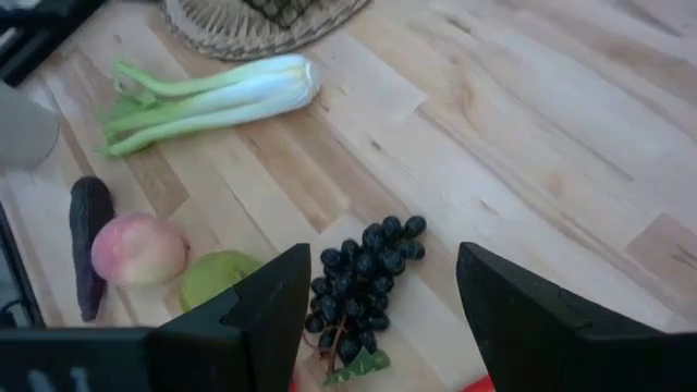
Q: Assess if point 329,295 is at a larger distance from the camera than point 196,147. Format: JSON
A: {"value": false}
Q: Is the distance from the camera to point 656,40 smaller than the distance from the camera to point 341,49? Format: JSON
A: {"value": true}
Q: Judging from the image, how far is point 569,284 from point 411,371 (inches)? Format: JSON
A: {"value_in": 5.7}
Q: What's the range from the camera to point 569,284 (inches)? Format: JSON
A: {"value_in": 11.0}
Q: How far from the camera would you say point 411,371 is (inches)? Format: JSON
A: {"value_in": 11.5}
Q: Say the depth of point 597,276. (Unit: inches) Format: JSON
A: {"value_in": 10.8}
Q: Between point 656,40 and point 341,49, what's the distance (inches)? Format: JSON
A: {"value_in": 11.9}
